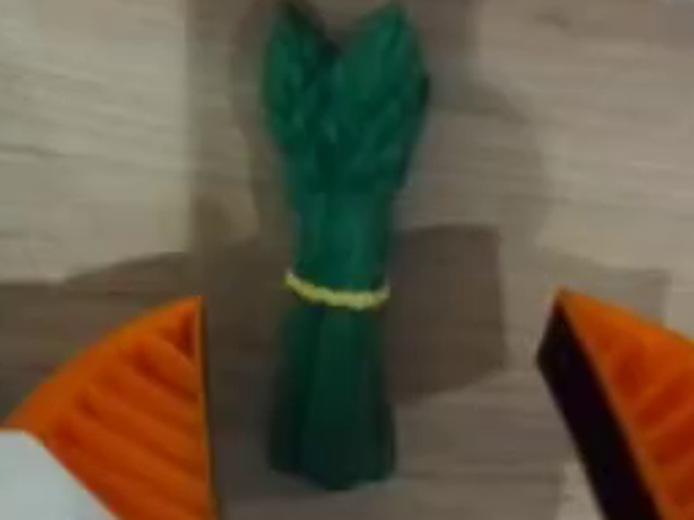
- Can you tell how far the dark-green vegetable seen at (340, 277) is from the camera?
- Roughly 191 millimeters from the viewpoint.
- Please tell me the depth of the surface at (36, 358) as seen from the camera.
- Close to 191 millimeters.
- Is the surface at (218, 253) less than 130 millimeters away from where the picture was taken?
- no
- Determine whether the surface at (589, 166) is located at a distance greater than 300 millimeters from the camera.
- no
- Give me the depth of the surface at (389, 315).
- I'd say 209 millimeters.
